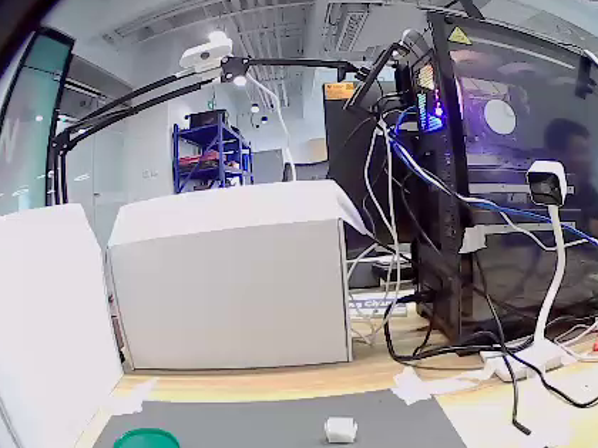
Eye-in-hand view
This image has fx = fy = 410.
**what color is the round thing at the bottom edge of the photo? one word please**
green

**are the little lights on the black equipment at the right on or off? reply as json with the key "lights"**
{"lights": "on"}

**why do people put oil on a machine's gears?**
it cuts down friction so the gears run smoothly and wear out more slowly.

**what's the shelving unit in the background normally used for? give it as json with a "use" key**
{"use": "storing things"}

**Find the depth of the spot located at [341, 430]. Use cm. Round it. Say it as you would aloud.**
thirty-three centimetres

